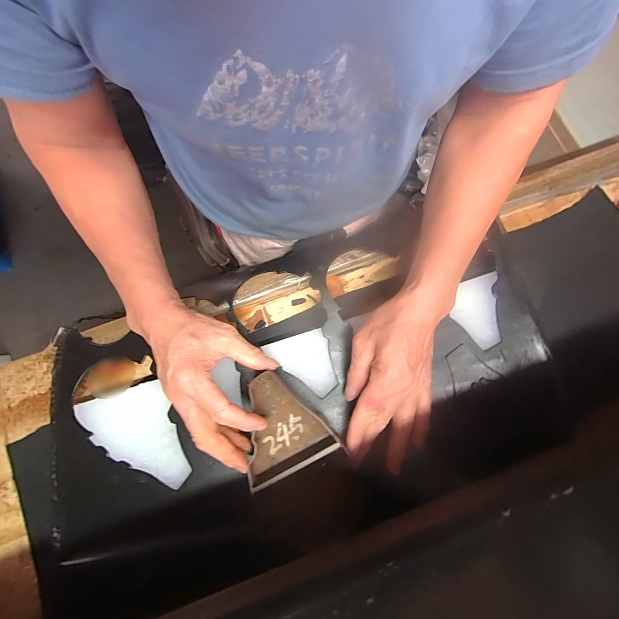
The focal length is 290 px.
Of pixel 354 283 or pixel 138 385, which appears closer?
pixel 138 385

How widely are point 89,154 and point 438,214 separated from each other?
35.0 centimetres

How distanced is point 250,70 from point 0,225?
164.4 cm

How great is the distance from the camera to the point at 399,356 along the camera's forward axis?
0.262m

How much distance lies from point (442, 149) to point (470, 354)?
0.228 m

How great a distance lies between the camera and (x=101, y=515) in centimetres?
28.4

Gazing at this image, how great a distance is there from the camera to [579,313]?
1.197ft

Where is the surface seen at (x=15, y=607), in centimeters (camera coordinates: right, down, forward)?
(-30.8, 31.2, 30.0)

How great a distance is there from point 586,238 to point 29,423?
73.3 centimetres

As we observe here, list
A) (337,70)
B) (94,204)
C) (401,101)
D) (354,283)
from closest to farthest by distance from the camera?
1. (337,70)
2. (401,101)
3. (94,204)
4. (354,283)

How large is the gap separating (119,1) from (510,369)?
0.426 metres

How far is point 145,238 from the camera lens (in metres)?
0.299

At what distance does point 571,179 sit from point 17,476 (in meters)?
0.762

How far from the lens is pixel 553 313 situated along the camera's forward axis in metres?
0.357

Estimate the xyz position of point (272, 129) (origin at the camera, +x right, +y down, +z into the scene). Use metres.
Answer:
(-0.027, -0.132, 0.210)

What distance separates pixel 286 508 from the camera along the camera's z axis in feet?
0.882

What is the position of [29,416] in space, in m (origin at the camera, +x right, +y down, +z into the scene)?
(-0.330, 0.126, 0.338)

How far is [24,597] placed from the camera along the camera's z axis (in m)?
0.302

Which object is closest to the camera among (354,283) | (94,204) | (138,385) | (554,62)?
(554,62)

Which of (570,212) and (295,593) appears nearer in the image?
(295,593)

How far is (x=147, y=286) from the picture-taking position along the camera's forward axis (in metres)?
0.285

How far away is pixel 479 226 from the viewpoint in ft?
0.928

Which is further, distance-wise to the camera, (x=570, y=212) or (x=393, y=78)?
(x=570, y=212)
